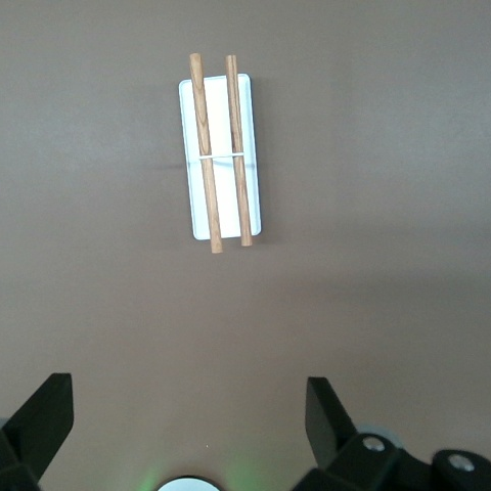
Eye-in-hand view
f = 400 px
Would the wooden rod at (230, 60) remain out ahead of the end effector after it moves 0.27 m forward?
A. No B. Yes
B.
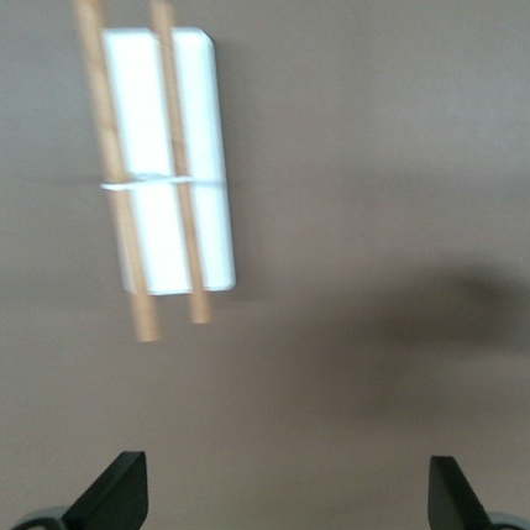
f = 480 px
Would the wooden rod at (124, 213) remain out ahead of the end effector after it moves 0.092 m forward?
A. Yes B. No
A.
